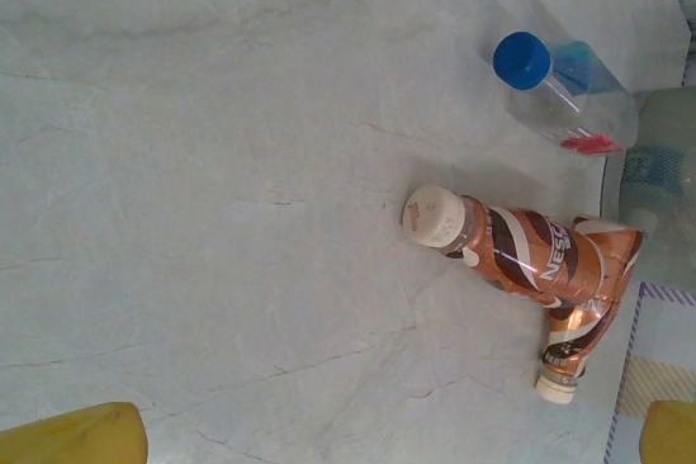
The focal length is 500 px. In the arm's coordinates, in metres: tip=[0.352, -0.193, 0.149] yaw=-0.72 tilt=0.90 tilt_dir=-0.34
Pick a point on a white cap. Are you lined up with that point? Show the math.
White cap: at (435, 217)
Spot straight below the gripper: (114, 305)
Error right in the image ≈ 0.148 m
Error up in the image ≈ 0.021 m
Image right, in the arm's axes = (cos(yaw), sin(yaw)) = (cos(-0.72), sin(-0.72)) = (0.752, -0.659)
Image up, in the arm's axes = (-sin(yaw), cos(yaw)) = (0.659, 0.752)
Move = error right · image right + error up · image up = 0.148 · (0.752, -0.659) + 0.021 · (0.659, 0.752) = (0.125, -0.082) m
New position = tip + move = (0.352, -0.193) + (0.125, -0.082) = (0.477, -0.275) m
Length of the move = √(0.125² + (-0.082)²) = 0.149 m
Lined up (within 0.02 m)? 0.149 ≥ 0.02, so no
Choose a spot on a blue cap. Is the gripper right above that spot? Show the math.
Blue cap: at (521, 61)
Spot straight below the gripper: (114, 305)
Error right in the image ≈ 0.218 m
Error up in the image ≈ 0.108 m
Image right, in the arm's axes = (cos(yaw), sin(yaw)) = (cos(-0.72), sin(-0.72)) = (0.752, -0.659)
Image up, in the arm's axes = (-sin(yaw), cos(yaw)) = (0.659, 0.752)
Move = error right · image right + error up · image up = 0.218 · (0.752, -0.659) + 0.108 · (0.659, 0.752) = (0.235, -0.062) m
New position = tip + move = (0.352, -0.193) + (0.235, -0.062) = (0.587, -0.255) m
Length of the move = √(0.235² + (-0.062)²) = 0.243 m
Lined up (within 0.02 m)? 0.243 ≥ 0.02, so no
